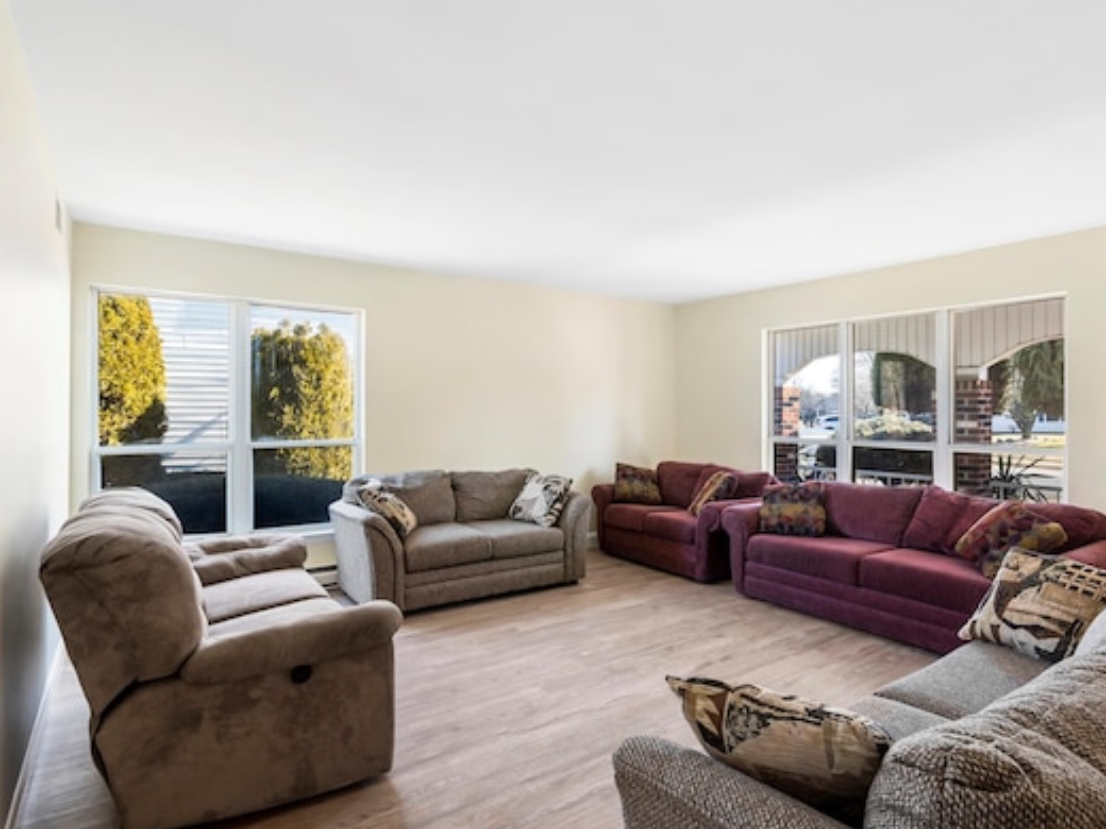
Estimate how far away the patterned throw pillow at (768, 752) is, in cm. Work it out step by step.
Endpoints: (664, 678), (878, 768)
True size ~ 40.0 cm
Size in the image = sqrt((878 - 664)**2 + (768 - 678)**2) = 232 px
Focal length ~ 650 px
Distance from the camera = focal length * true size / size in the image = 650 * 40.0 / 232 = 112.1 cm
